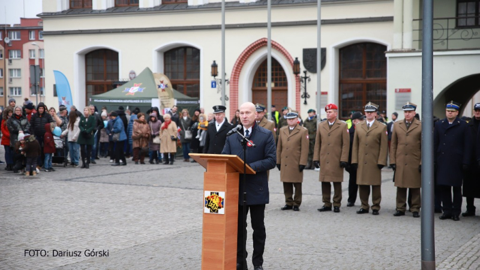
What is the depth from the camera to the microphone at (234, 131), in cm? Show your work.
Opposite edges: (227, 136), (242, 125)
Physical size across the line of sight ≈ 18.5 cm
Size in pixels = sqrt((242 - 227)^2 + (136 - 125)^2) = 19 px
Focal length ≈ 610 px
Distance = focal length * physical size / size in pixels = 610 * 18.5 / 19 = 593.9 cm
